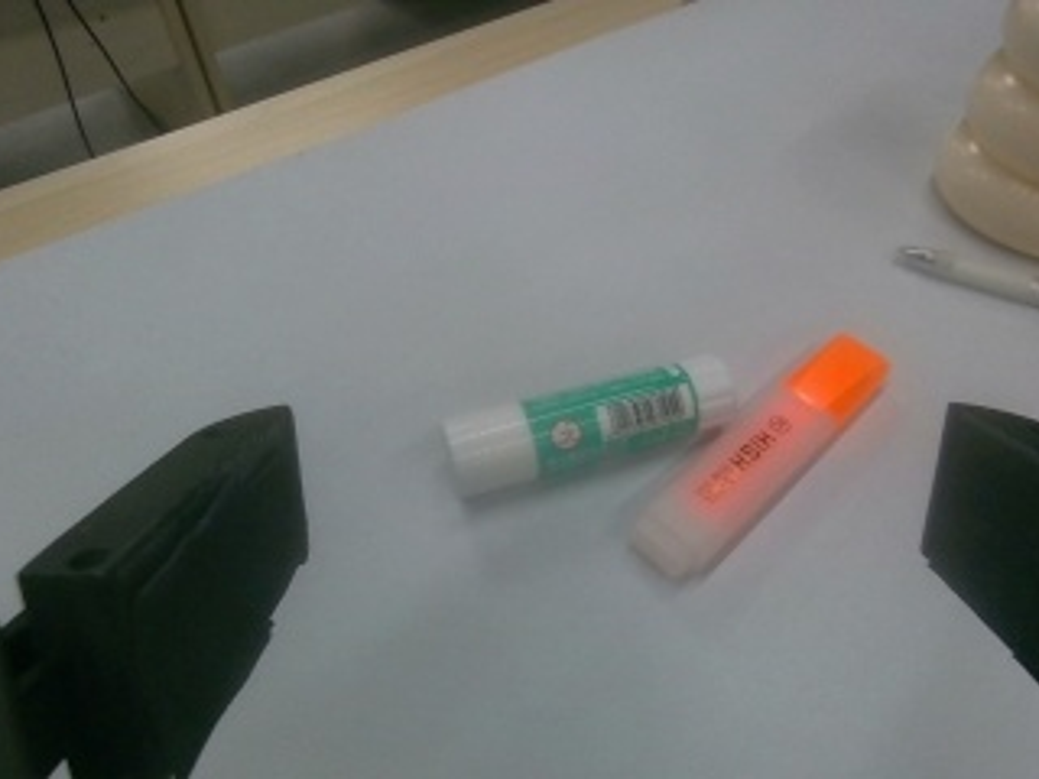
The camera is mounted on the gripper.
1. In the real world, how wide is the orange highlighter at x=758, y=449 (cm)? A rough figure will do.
Something like 3cm.
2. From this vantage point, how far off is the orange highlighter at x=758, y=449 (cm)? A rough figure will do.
About 23cm from the camera.
